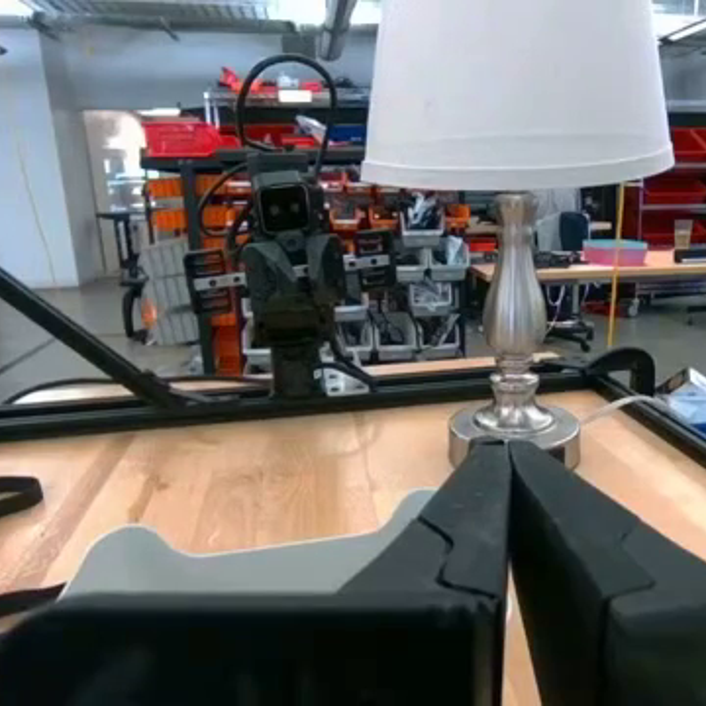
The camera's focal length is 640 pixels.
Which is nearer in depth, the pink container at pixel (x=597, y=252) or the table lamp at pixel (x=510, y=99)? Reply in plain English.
For the pink container at pixel (x=597, y=252) versus the table lamp at pixel (x=510, y=99), closer to the camera is the table lamp.
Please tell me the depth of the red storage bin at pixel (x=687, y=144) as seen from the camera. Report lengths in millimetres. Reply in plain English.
From where the picture was taken, the red storage bin at pixel (x=687, y=144) is about 3378 mm away.
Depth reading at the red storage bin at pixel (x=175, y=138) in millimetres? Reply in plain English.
The red storage bin at pixel (x=175, y=138) is at a depth of 2116 mm.
